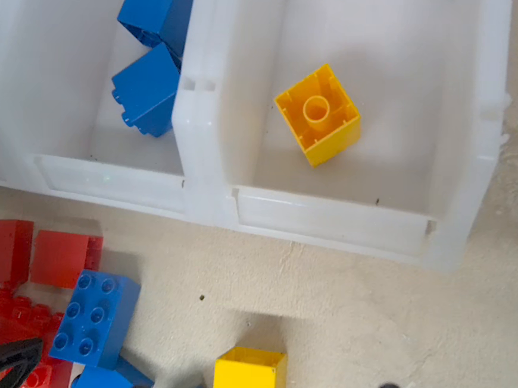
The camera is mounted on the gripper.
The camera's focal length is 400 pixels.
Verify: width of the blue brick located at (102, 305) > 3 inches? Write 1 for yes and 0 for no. 0
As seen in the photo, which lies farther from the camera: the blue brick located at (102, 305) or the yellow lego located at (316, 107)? Comparing how far the blue brick located at (102, 305) and the yellow lego located at (316, 107) are from the camera, the farther is the blue brick.
